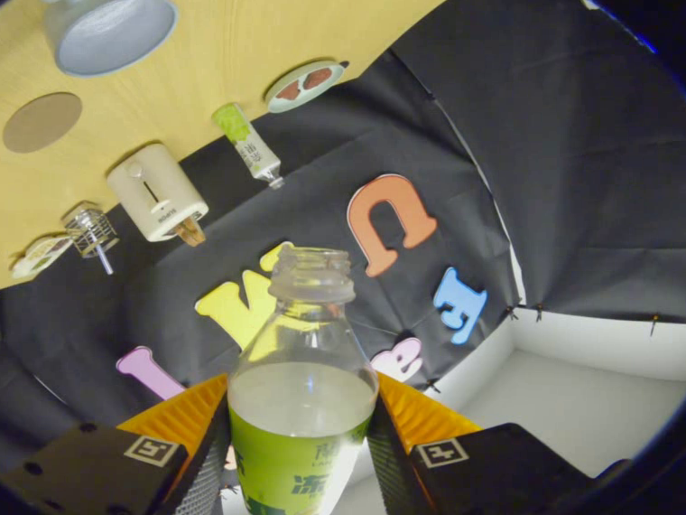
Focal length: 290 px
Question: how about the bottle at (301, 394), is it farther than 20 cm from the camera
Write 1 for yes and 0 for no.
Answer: 0

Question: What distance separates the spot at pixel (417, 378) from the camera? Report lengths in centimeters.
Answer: around 110.9 cm

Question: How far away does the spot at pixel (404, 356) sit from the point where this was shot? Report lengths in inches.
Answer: around 41.2 in

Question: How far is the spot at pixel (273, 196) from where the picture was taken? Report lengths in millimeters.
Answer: around 770 mm

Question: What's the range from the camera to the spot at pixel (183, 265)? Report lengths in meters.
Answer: around 0.708 m

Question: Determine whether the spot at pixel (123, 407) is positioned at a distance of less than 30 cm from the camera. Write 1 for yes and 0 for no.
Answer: 0

